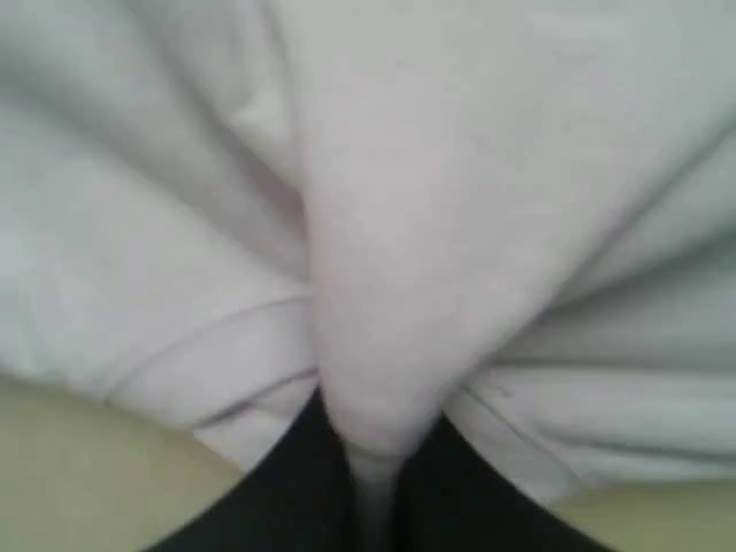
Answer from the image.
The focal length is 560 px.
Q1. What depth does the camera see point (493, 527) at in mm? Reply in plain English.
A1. The distance from the camera to point (493, 527) is 63 mm.

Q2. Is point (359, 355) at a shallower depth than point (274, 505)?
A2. Nope.

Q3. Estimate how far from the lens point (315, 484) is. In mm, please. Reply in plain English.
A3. Seen from the camera, point (315, 484) lies at a depth of 72 mm.

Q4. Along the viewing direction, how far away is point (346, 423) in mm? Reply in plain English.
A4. In this image, the depth of point (346, 423) is roughly 87 mm.

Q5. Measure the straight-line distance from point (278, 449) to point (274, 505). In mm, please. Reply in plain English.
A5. The Euclidean distance from point (278, 449) to point (274, 505) measures 15 mm.

